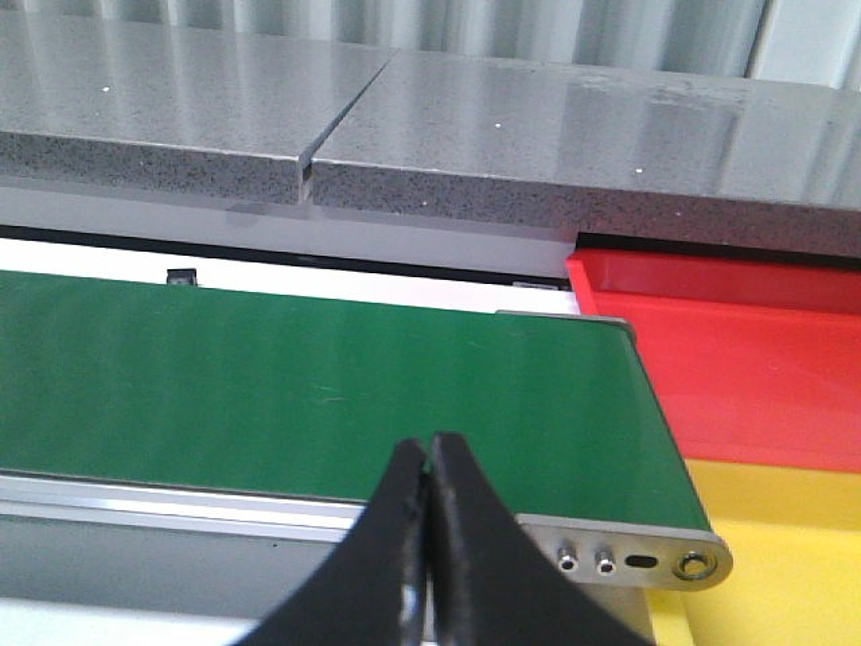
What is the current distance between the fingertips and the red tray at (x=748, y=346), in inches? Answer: 17.6
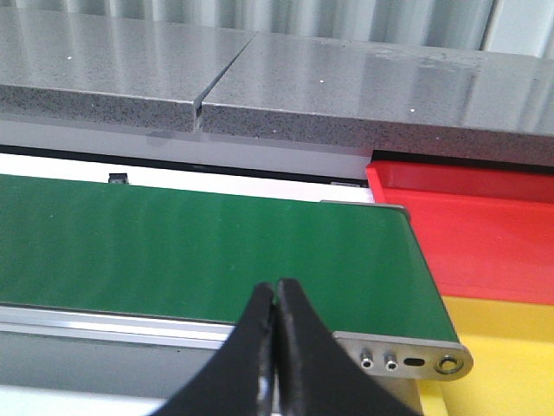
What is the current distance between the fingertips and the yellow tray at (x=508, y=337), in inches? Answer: 11.8
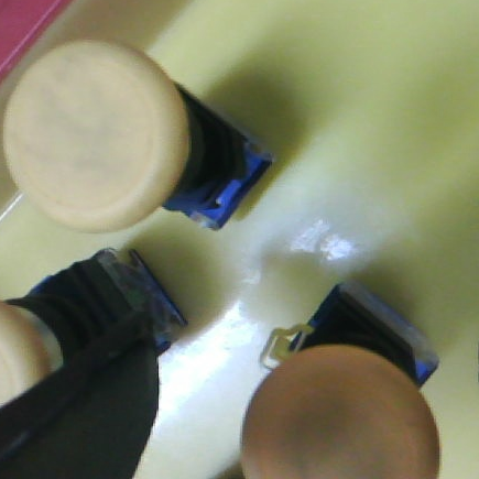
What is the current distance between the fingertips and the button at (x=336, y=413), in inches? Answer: 0.8
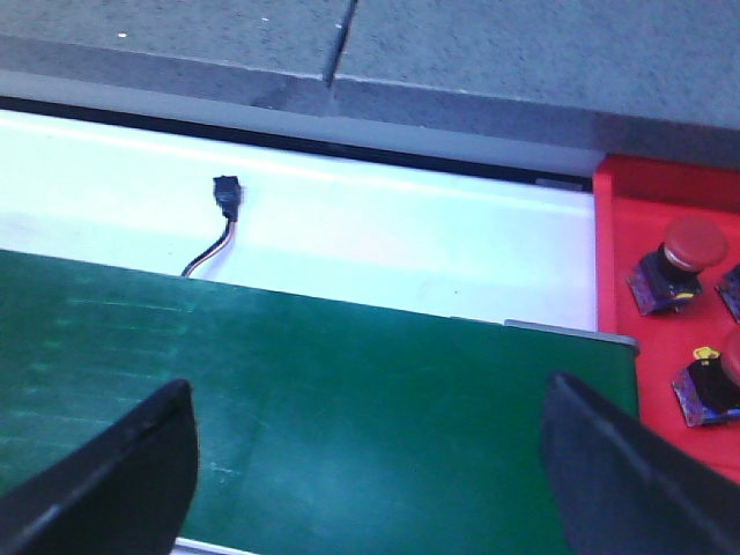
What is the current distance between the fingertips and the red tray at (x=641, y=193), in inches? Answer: 16.7
